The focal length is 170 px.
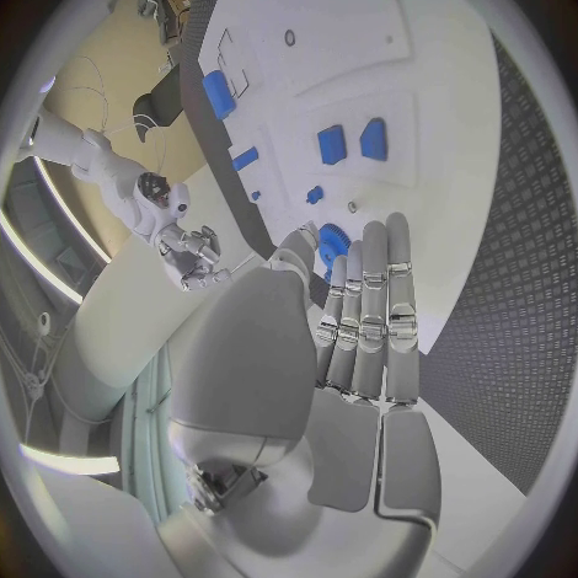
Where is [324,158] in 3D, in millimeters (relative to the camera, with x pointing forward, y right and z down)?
(116, 28, -84)

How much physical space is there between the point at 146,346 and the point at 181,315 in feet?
1.10

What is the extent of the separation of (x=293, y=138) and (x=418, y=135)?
0.426 feet

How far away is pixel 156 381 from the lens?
141.2cm

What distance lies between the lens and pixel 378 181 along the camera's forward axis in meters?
0.11

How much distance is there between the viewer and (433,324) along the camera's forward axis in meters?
0.14

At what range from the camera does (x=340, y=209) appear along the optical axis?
173 mm

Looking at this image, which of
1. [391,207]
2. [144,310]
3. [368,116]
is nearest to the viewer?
[368,116]

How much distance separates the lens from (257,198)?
0.31 metres

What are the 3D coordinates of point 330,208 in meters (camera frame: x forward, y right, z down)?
(0.185, 0.048, -0.076)

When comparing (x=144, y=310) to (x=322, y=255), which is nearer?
(x=322, y=255)

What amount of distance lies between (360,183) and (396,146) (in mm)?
49

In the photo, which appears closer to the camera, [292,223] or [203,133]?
[292,223]

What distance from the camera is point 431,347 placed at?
0.520ft

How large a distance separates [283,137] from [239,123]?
12.1cm

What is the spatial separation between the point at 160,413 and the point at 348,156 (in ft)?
6.64

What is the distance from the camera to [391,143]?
0.273 ft

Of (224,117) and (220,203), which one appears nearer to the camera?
(224,117)

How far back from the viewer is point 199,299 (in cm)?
105.2

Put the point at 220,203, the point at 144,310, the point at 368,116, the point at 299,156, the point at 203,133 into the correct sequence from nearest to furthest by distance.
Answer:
the point at 368,116 < the point at 299,156 < the point at 203,133 < the point at 144,310 < the point at 220,203

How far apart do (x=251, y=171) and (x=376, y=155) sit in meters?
0.24

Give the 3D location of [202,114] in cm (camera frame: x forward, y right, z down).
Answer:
(32.2, -23.5, -37.5)

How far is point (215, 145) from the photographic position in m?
0.37
